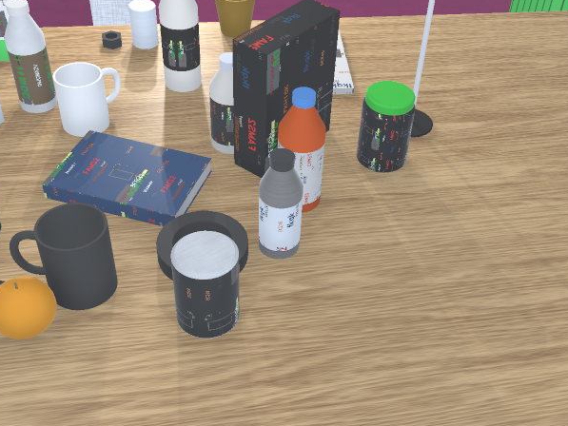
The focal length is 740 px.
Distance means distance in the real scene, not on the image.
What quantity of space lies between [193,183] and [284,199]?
0.189 metres

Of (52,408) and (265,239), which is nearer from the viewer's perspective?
(52,408)

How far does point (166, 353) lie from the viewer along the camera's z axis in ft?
2.814

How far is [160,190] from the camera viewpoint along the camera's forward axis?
3.369 feet

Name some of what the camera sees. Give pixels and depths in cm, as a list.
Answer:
- bottle (280,206): 91.0 cm
- mug (84,100): 110.7 cm
- box (275,74): 98.4 cm
- cylinder (144,24): 131.0 cm

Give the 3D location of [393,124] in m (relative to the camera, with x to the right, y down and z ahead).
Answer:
(0.155, -0.126, 1.043)

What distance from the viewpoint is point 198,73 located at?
1244mm

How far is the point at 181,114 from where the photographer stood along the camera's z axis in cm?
120.2

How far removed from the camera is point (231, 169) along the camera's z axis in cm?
110.4

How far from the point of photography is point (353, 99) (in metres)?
1.254

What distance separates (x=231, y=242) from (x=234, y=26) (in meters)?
0.650

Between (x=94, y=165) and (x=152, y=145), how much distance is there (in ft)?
0.291

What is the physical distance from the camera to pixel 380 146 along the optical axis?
1.073 metres

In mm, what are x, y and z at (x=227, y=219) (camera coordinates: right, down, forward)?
(-74, 8, 990)

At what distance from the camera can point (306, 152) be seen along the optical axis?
0.968 metres

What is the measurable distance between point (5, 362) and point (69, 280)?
0.111m
